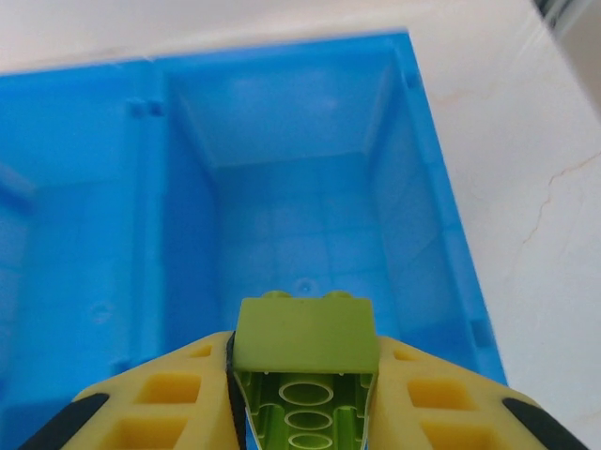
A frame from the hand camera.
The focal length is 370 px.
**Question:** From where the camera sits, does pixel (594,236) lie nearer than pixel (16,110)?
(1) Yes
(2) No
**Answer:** 2

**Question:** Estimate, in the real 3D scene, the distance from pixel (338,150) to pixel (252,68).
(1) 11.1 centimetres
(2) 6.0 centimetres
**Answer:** 1

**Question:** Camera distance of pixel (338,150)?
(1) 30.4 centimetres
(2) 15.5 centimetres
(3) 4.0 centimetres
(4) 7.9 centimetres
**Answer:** 1

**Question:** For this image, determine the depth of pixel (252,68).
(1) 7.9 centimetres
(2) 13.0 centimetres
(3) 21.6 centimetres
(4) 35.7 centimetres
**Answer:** 3

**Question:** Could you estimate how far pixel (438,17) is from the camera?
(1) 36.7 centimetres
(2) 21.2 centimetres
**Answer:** 1

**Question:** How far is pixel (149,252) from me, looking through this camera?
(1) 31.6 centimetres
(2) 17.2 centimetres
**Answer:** 2

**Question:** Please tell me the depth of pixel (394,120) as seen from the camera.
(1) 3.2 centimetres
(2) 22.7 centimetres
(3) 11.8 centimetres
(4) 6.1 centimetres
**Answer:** 2

